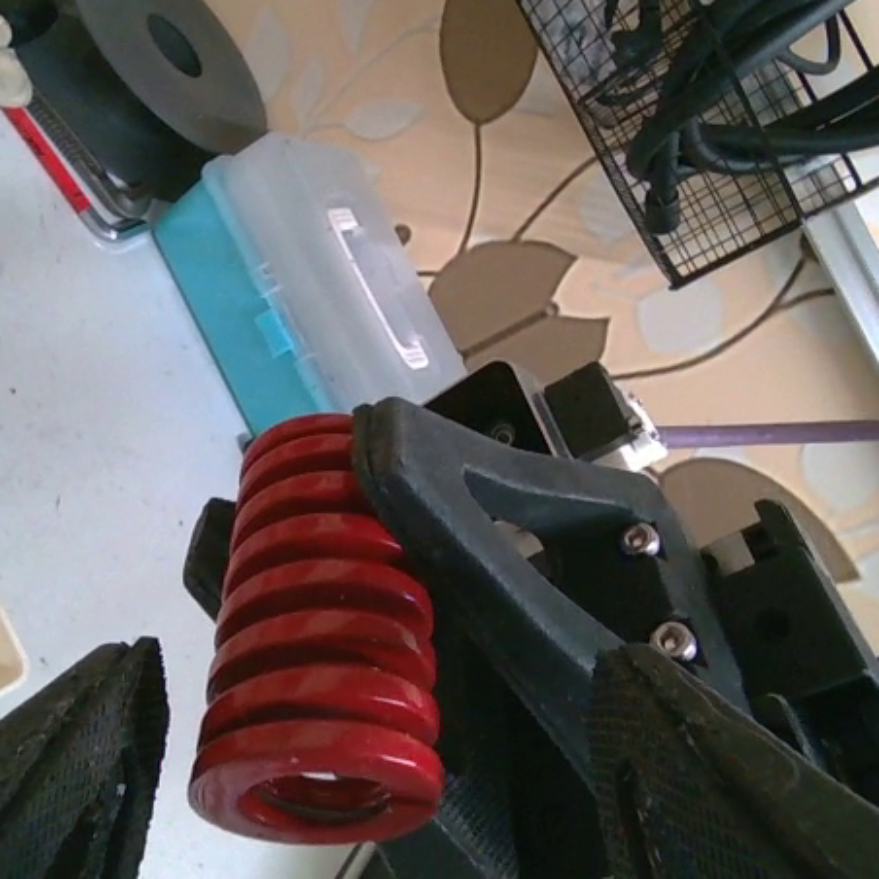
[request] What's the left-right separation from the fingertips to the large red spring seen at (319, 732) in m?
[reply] Left: 0.007 m.
